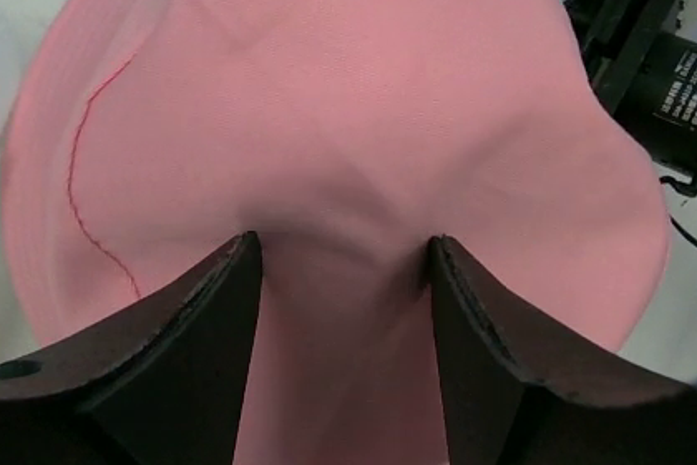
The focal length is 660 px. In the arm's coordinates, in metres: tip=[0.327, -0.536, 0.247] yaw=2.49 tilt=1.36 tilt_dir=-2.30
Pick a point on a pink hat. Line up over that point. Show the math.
Pink hat: pixel (294, 73)
Where the gripper would land: (348, 246)
Gap right in the picture ≈ -0.018 m
Gap up in the picture ≈ 0.035 m
Picture right, in the arm's axes = (cos(yaw), sin(yaw)) = (cos(2.49), sin(2.49)) = (-0.795, 0.606)
Picture up, in the arm's axes = (-sin(yaw), cos(yaw)) = (-0.606, -0.795)
Move = gap right × picture right + gap up × picture up = -0.018 × (-0.795, 0.606) + 0.035 × (-0.606, -0.795) = (-0.007, -0.039) m
Goal = tip + move = (0.327, -0.536) + (-0.007, -0.039) = (0.320, -0.575) m
Distance to move = √((-0.007)² + (-0.039)²) = 0.040 m
Lined up before the move (within 0.02 m)? 0.040 ≥ 0.02, so no
